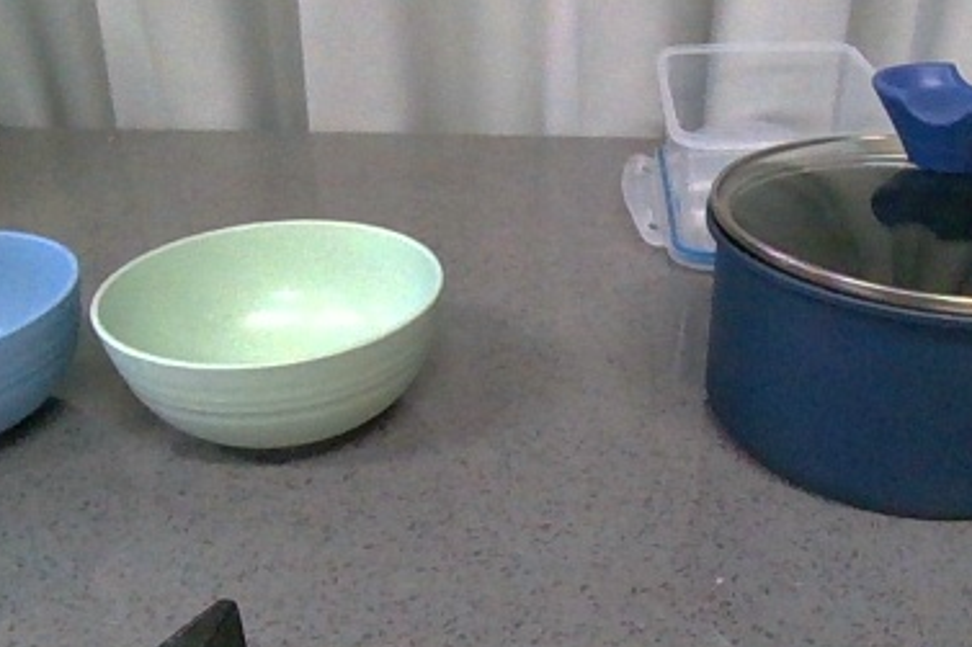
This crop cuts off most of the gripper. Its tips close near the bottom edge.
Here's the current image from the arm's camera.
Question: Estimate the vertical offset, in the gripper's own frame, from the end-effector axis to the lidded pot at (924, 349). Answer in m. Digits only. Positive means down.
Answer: 0.080

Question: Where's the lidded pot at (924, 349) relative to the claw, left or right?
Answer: right

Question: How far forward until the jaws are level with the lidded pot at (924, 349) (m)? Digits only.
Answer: 0.215

